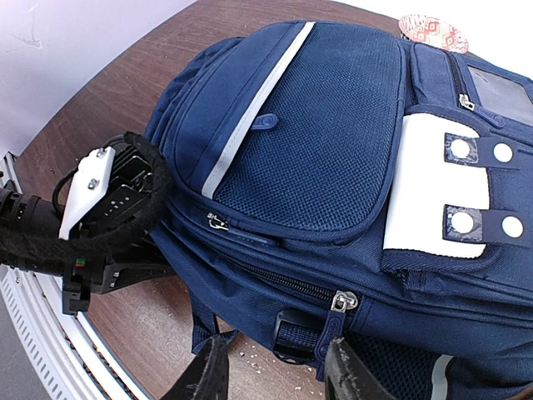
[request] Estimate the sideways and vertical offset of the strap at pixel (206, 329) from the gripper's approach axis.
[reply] left: 6.4 cm / down: 12.9 cm
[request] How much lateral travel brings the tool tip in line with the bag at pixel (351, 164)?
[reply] right: 4.6 cm
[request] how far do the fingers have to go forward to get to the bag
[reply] approximately 9.6 cm
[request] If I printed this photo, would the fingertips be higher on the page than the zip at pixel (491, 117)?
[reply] no
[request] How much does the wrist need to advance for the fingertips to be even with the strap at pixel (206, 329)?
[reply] approximately 11.4 cm
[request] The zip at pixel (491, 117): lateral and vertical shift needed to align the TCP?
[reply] right: 17.8 cm / up: 7.8 cm
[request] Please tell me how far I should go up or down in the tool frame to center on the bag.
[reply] up: 4.0 cm
